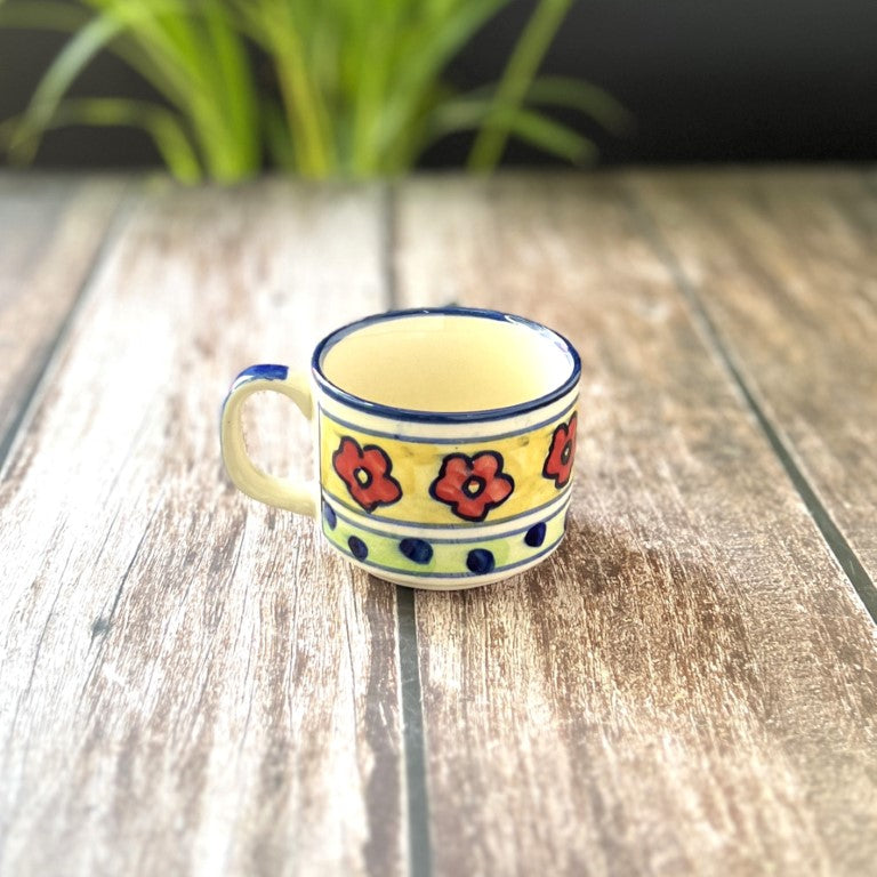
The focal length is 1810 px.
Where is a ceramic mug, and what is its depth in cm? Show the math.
Pixel: (427, 442)
Edge pixels: (222, 435), (574, 449)
Size in the image = sqrt((574 - 222)^2 + (449 - 435)^2) = 352 px
Real size: about 10.4 cm
Depth = focal length * real size / size in the image = 1810 * 10.4 / 352 = 53.5 cm
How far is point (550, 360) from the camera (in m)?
0.56
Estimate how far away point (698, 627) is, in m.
0.53
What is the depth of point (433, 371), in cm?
58.3
